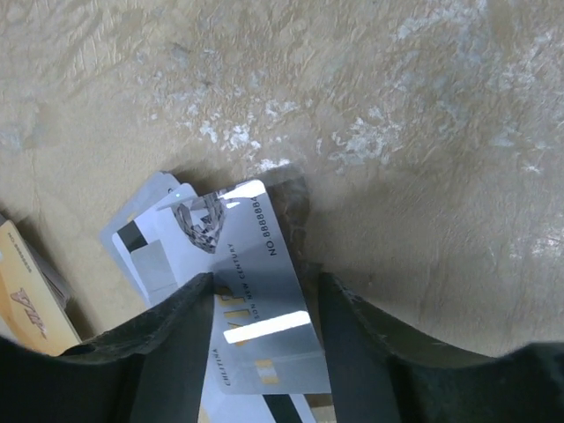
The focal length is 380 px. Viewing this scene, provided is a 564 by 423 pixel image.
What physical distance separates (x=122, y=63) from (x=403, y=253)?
0.14 m

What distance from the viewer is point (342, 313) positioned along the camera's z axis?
0.10 meters

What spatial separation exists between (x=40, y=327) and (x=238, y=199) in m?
0.17

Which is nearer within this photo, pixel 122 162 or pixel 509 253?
pixel 509 253

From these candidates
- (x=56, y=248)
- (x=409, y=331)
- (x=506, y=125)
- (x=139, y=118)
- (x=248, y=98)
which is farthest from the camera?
(x=56, y=248)

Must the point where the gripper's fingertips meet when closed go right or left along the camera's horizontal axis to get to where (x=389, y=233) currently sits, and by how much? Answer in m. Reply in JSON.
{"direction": "right", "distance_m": 0.045}

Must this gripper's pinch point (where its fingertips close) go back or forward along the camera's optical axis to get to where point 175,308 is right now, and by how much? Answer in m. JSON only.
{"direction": "back", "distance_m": 0.050}

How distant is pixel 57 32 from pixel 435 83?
165 mm

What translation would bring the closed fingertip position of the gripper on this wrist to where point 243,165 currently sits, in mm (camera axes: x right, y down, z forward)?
(-9, -47, 6)

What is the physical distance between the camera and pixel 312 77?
0.13 metres

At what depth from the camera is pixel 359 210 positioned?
14.0cm

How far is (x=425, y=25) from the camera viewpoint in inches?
4.63

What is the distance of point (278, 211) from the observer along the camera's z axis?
0.15m

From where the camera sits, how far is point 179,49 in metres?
0.15

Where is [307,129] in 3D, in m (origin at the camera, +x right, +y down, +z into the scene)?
(0.009, -0.030, 0.140)

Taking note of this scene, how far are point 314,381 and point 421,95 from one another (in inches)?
4.45

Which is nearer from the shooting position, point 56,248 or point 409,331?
point 409,331

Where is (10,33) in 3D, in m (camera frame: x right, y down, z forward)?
(-0.134, -0.088, 0.184)

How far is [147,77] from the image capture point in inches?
6.30

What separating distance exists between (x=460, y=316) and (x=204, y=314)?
0.09 metres

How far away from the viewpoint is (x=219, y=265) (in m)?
0.15

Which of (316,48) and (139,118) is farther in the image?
(139,118)

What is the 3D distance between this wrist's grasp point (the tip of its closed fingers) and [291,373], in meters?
0.04

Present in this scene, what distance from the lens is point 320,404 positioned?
0.16 meters

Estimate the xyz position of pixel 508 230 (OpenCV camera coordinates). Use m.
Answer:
(0.072, 0.006, 0.123)

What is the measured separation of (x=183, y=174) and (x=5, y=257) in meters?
0.13

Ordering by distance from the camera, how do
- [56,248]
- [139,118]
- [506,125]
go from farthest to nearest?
[56,248]
[139,118]
[506,125]
